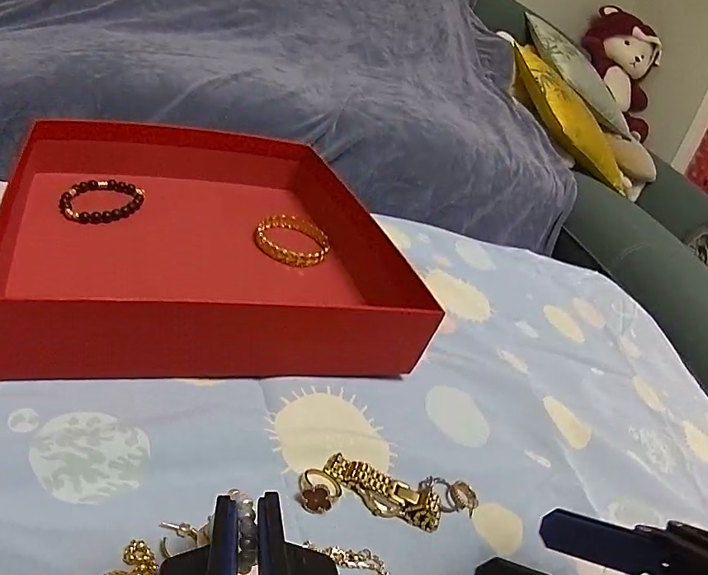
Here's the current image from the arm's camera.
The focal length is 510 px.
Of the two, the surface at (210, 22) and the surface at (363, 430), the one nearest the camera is the surface at (363, 430).
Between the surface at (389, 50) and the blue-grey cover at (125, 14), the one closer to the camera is the blue-grey cover at (125, 14).
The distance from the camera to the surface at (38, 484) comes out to 6.4 inches.
